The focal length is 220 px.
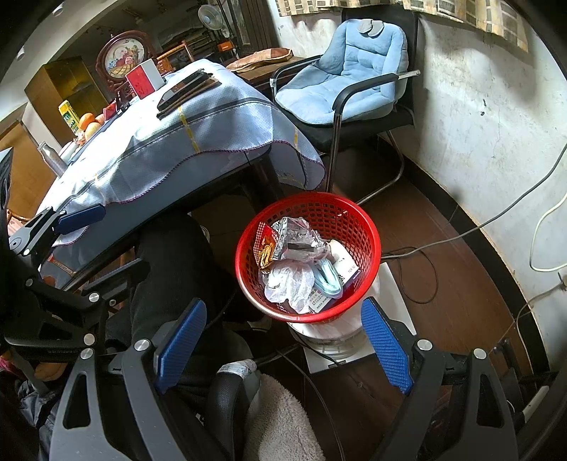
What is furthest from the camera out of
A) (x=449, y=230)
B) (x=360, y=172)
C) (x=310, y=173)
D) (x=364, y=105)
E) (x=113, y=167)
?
(x=360, y=172)

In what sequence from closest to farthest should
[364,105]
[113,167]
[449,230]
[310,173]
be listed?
1. [113,167]
2. [310,173]
3. [364,105]
4. [449,230]

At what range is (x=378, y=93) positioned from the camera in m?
0.535

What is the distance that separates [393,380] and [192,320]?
0.090 metres

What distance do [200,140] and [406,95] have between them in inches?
29.87

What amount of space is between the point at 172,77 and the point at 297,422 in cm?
104.9

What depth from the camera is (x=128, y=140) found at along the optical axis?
0.645 feet

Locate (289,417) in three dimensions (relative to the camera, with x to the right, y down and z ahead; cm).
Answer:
(0.6, 22.5, 21.1)

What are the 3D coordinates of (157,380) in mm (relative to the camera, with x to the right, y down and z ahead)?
(-43, 47, 53)

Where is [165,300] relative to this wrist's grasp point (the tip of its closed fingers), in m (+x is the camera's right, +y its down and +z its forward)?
(-0.155, 0.041, 0.114)

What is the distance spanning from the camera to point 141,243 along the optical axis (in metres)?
0.288

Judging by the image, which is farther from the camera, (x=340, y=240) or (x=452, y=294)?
(x=452, y=294)

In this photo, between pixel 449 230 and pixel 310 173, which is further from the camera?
pixel 449 230

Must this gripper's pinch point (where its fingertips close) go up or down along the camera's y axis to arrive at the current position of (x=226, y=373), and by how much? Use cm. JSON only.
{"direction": "down", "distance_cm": 11.1}

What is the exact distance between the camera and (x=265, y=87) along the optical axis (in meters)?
1.044

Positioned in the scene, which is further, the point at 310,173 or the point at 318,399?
the point at 318,399

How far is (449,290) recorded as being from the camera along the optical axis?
2.095ft

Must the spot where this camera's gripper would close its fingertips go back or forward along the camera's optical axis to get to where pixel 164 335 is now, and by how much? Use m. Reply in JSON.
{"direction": "back", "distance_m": 0.057}

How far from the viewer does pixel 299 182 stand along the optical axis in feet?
1.230

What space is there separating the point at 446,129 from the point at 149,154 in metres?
0.852

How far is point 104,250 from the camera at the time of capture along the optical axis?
0.283 metres

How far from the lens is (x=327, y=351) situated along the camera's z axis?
0.543m

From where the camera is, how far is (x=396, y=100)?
1.755 ft

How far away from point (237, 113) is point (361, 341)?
61.6 cm

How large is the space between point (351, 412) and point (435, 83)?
3.638 feet

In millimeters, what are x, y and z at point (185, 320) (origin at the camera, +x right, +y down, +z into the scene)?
(-43, 35, 84)

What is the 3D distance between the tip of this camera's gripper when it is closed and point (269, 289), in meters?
0.184
